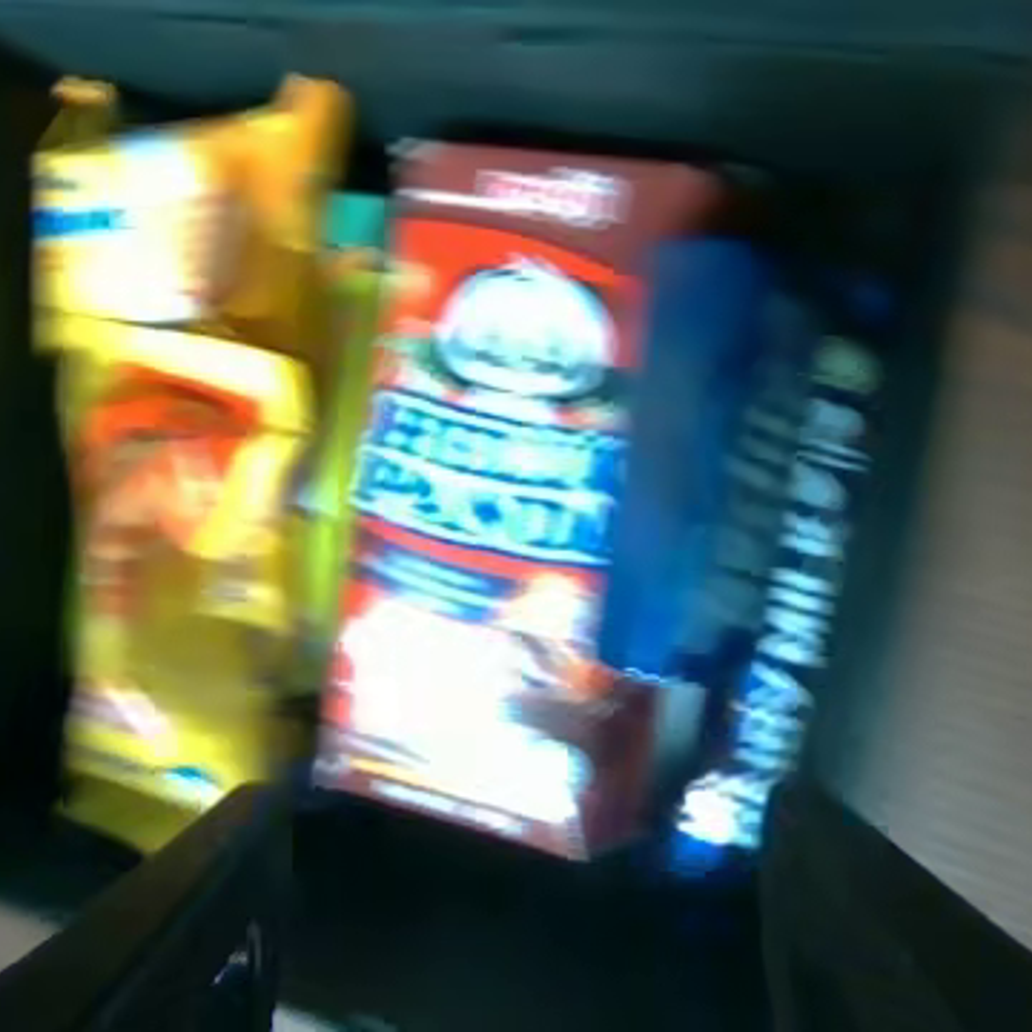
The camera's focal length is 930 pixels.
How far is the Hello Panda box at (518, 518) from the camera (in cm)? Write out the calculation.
Physical size ≈ 13.6 cm
Opposite edges: (479, 827), (564, 156)
Apparent size = √((564 - 479)² + (827 - 156)²) = 676 px
Distance = focal length · physical size / apparent size = 930 · 13.6 / 676 = 18.7 cm
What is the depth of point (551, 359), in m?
0.181
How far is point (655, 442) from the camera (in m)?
0.162
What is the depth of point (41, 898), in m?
0.196
